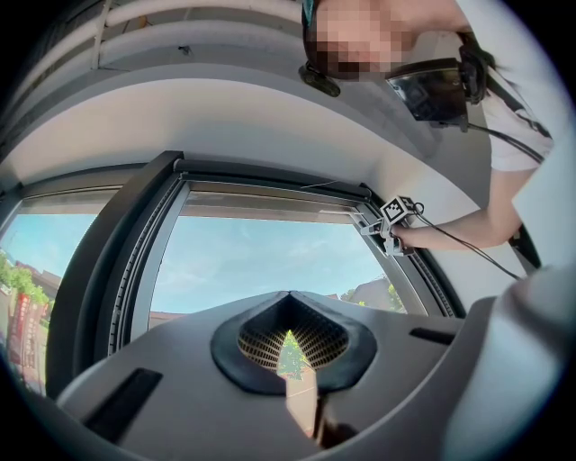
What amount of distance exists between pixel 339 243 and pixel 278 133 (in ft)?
1.673

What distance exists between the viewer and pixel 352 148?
51.3 cm

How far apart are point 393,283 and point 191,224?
32.03 inches

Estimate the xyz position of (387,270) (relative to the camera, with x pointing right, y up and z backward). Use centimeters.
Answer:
(45.0, -18.7, -51.6)

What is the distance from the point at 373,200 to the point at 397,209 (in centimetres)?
34.7

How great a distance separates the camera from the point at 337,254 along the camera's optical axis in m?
0.542

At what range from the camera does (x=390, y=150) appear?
20.69 inches

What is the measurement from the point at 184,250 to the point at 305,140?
54.9 cm

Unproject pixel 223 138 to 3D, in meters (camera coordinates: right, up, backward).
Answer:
(-0.215, 0.309, -0.389)

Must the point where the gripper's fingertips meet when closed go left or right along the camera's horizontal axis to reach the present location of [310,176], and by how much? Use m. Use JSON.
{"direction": "right", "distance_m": 0.083}

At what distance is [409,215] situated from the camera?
29.0 cm

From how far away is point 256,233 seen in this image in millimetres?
459

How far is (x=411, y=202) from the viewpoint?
31.0cm

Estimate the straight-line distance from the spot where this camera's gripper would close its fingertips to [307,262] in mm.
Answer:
370

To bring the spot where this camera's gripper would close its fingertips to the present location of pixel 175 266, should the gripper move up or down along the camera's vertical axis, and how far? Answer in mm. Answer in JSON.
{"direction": "down", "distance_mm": 45}

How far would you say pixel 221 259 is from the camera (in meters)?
0.364

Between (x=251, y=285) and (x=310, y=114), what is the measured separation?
0.588 m

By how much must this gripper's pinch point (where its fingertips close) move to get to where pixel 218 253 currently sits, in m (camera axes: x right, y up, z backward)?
(-0.208, -0.018, -0.259)

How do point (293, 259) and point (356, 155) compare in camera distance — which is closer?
point (293, 259)

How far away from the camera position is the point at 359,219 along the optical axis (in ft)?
2.176

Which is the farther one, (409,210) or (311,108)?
(311,108)

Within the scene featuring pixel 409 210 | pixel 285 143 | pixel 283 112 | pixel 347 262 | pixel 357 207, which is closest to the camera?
pixel 409 210

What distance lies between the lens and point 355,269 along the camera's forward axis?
1.726 ft

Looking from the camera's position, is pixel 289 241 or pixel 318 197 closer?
pixel 289 241

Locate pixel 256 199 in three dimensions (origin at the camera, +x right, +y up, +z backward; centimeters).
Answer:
(-12.0, 11.5, -51.6)

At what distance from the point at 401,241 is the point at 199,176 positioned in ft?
2.028

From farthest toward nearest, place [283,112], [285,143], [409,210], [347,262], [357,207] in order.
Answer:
1. [357,207]
2. [347,262]
3. [285,143]
4. [283,112]
5. [409,210]
